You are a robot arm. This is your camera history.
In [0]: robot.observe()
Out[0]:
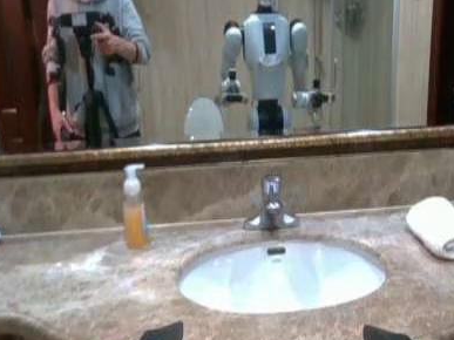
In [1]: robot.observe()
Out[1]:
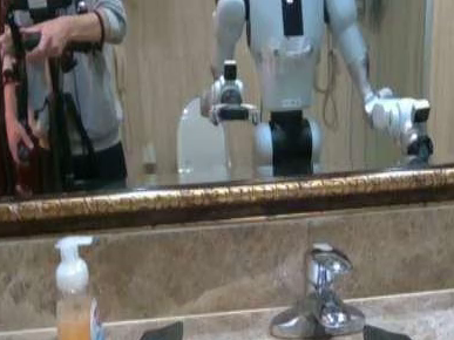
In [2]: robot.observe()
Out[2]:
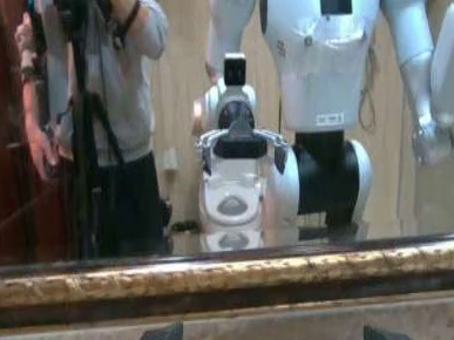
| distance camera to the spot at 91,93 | 107.4 cm. |
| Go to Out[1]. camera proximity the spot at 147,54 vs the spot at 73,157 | The spot at 73,157. |
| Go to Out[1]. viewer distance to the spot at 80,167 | 105.2 cm. |
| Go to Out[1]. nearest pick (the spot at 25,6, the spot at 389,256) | The spot at 389,256. |
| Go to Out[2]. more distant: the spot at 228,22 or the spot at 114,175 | The spot at 114,175. |
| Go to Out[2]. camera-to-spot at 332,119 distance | 50.7 cm. |
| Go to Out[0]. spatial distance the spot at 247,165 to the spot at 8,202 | 55.8 cm. |
